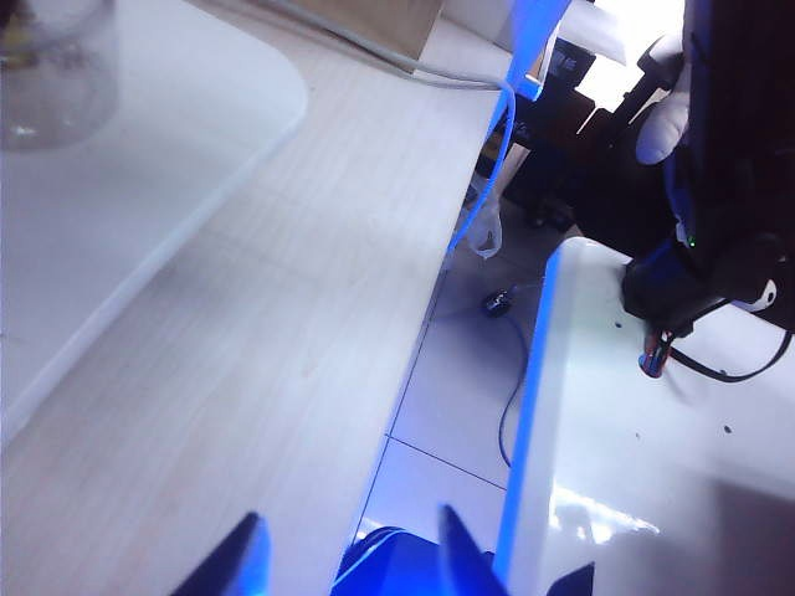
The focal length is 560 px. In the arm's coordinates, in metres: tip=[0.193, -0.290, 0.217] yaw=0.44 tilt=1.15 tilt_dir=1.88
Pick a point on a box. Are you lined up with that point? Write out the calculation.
Box: pixel (54, 68)
Going straight down, the gripper lands: below the picture
Offset right in the picture: about -0.156 m
Offset up in the picture: about 0.254 m
Picture right, in the arm's axes = (cos(yaw), sin(yaw)) = (cos(0.44), sin(0.44)) = (0.905, 0.426)
Picture up, in the arm's axes = (-sin(yaw), cos(yaw)) = (-0.426, 0.905)
Move = offset right * picture right + offset up * picture up = -0.156 * (0.905, 0.426) + 0.254 * (-0.426, 0.905) = (-0.249, 0.163) m
Goal = tip + move = (0.193, -0.290) + (-0.249, 0.163) = (-0.056, -0.127) m
Length of the move = sqrt((-0.249)^2 + 0.163^2) = 0.298 m
Lined up (within 0.02 m)? 0.298 >= 0.02, so no
